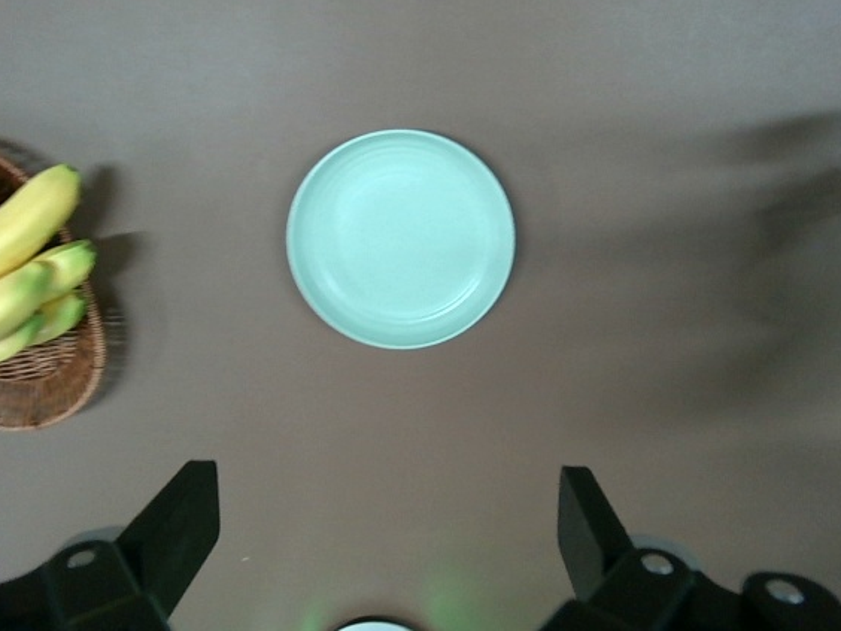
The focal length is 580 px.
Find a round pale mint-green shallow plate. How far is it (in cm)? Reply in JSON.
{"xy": [400, 228], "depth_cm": 52.8}
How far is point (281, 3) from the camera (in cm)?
47.2
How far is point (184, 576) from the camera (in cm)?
12.9
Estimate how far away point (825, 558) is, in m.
0.65
